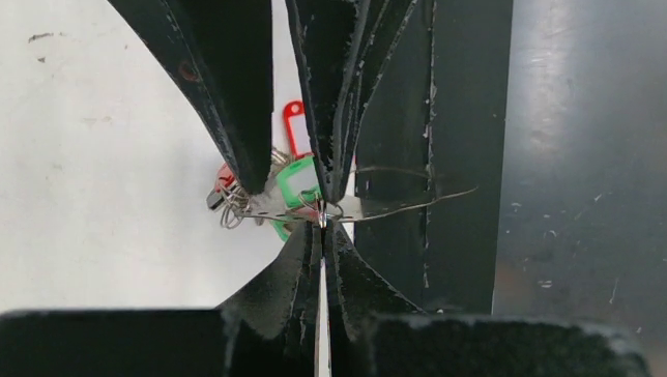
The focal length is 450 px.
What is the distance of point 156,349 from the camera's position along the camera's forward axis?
0.106ft

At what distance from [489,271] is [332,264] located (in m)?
0.34

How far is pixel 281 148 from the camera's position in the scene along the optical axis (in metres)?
0.36

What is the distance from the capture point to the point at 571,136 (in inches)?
15.41

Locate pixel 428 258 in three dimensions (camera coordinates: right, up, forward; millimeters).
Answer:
(83, -61, 395)

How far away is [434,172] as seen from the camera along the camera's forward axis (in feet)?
1.25

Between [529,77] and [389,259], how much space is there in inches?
7.66

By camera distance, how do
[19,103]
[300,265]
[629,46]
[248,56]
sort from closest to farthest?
[300,265] < [248,56] < [19,103] < [629,46]

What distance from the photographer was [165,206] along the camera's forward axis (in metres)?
0.36

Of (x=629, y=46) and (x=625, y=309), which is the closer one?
(x=629, y=46)

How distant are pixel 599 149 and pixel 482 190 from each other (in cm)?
11.3

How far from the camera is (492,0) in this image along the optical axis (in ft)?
1.18

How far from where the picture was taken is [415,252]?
39.3 cm

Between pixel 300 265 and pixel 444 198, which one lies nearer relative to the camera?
pixel 300 265

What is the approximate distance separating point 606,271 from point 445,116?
0.713ft

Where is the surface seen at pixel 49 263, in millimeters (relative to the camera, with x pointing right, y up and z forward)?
(-228, -60, 358)

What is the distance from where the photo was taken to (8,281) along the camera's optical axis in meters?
0.36

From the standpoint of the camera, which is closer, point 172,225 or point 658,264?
point 172,225

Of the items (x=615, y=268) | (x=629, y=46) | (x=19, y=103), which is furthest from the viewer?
(x=615, y=268)

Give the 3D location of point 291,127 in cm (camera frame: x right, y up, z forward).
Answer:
(-3.3, 4.8, 35.4)

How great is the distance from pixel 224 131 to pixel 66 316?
0.11 meters

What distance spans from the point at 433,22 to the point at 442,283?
0.727 ft

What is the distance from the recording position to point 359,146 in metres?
0.37
